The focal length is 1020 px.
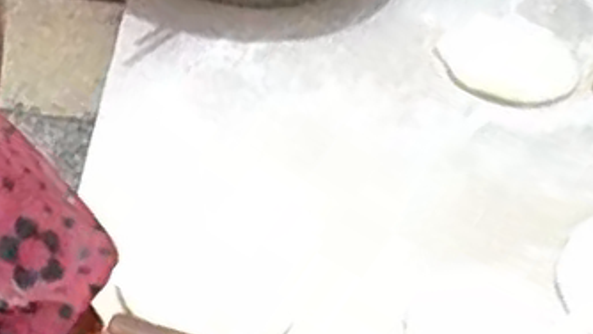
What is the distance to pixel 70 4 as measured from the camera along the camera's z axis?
7.469 ft

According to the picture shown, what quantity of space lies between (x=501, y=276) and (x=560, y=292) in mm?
34

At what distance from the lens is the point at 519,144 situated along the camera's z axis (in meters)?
0.75

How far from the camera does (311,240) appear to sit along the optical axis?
0.68 m

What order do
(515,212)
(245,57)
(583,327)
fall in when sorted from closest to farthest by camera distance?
(583,327)
(515,212)
(245,57)

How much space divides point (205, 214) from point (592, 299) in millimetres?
251

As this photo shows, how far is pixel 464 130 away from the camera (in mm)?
764

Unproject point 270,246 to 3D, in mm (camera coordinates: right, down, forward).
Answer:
(-17, 52, 679)

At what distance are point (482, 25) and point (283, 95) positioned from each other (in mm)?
218

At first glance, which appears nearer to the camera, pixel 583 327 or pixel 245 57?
pixel 583 327

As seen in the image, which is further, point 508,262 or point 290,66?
point 290,66

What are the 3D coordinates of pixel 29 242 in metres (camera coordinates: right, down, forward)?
(-0.085, 0.024, 0.317)

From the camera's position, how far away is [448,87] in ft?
2.61

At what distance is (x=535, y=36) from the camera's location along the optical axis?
2.855ft

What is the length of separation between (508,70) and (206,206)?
10.55 inches

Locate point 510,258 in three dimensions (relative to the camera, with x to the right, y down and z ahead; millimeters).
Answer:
(132, 58, 662)

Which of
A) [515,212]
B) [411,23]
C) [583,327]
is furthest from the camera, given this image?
[411,23]

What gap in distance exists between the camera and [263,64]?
2.516 feet

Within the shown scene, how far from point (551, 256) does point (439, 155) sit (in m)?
0.11

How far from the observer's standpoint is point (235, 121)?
73.3 centimetres

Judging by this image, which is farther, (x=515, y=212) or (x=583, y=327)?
(x=515, y=212)

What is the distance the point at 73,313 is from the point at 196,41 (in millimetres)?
477

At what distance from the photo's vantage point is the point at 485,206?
699mm
